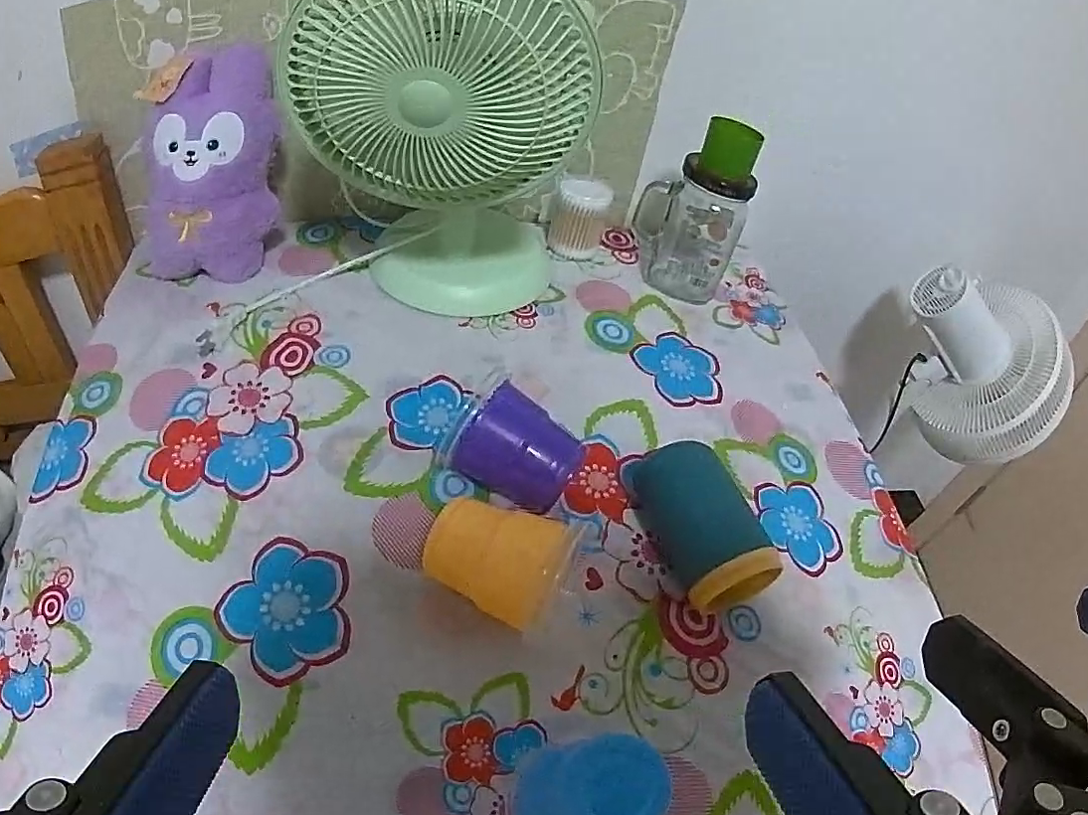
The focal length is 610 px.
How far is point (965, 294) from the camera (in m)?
0.56
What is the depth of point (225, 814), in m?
0.28
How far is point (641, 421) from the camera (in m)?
0.47
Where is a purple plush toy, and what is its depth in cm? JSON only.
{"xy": [209, 141], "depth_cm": 42.9}
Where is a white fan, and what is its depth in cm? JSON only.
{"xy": [1004, 397], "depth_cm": 58.9}
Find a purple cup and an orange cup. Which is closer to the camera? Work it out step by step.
Purple cup: at (501, 441), depth ≈ 37.6 cm
Orange cup: at (501, 559), depth ≈ 33.0 cm
Compare the depths: 33.0 < 37.6
Closer to the camera: orange cup
